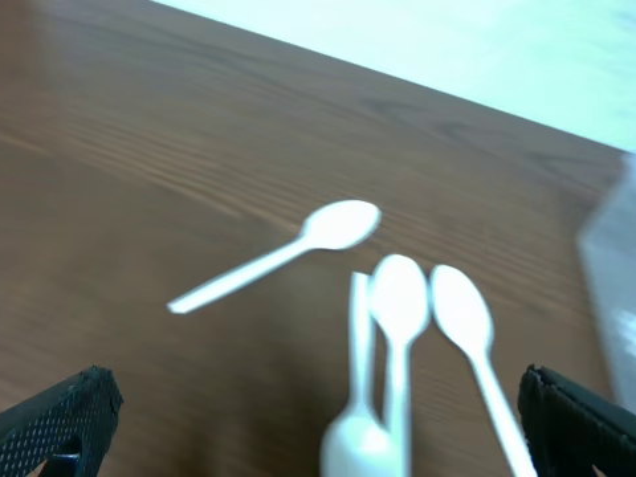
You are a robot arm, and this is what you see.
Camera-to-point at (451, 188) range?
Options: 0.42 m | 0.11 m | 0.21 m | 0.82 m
0.42 m
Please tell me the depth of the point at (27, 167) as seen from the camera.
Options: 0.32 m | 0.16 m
0.32 m
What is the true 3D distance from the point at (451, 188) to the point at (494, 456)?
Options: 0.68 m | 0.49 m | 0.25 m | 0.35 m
0.25 m
